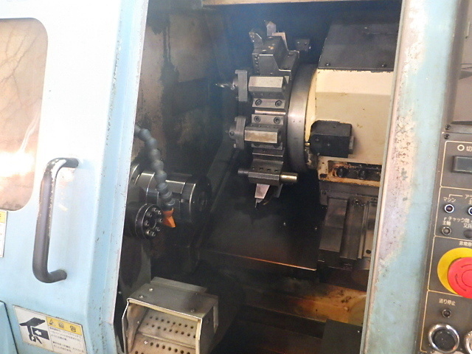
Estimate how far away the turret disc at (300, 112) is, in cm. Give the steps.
Endpoints: (303, 64), (295, 171)
Physical size ≈ 30.6 cm
Size in pixels = √((303 − 295)² + (171 − 64)²) = 107 px
Focal length ≈ 380 px
Depth = focal length × physical size / size in pixels = 380 × 30.6 / 107 = 108.7 cm
